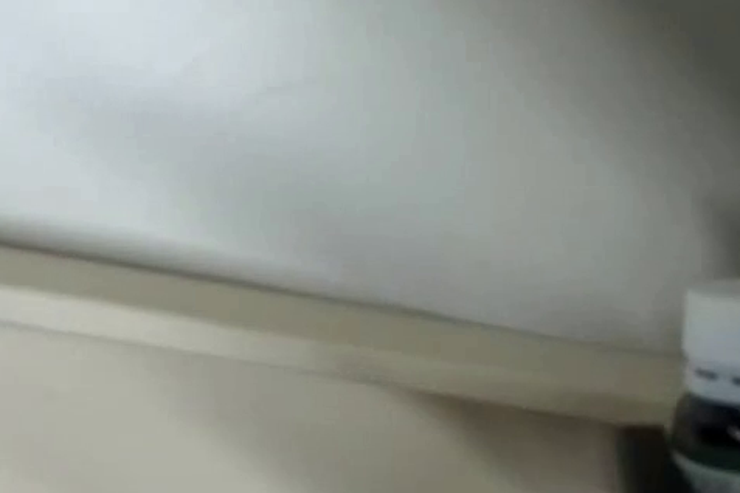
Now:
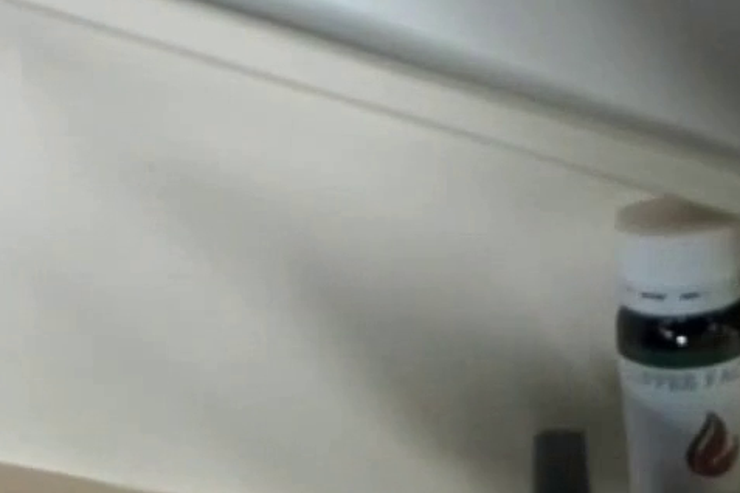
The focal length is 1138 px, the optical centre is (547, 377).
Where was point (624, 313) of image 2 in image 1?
moved
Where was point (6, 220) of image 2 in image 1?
out of view
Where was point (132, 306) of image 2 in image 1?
out of view
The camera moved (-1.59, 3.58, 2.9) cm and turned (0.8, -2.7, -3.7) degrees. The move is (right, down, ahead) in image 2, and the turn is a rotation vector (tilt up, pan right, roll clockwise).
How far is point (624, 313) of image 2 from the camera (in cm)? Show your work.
Same point in image 1: it moved, so can't triangulate
Estimated depth ≈ 19.6 cm
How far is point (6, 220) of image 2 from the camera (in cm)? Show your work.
Same point in image 1: out of view, so can't triangulate
Estimated depth ≈ 18.2 cm
